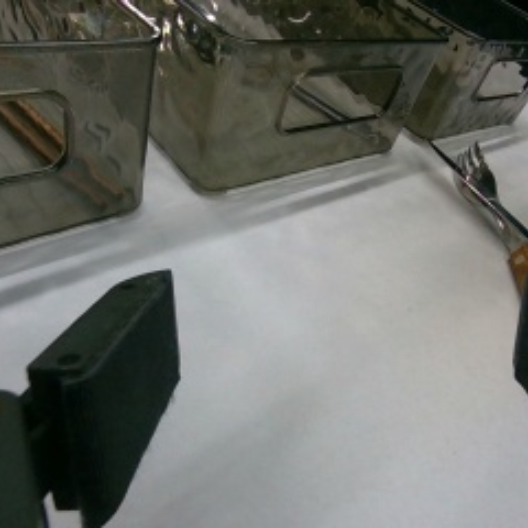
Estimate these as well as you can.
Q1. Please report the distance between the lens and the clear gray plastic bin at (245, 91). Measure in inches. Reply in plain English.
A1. I'd say 7.8 in.

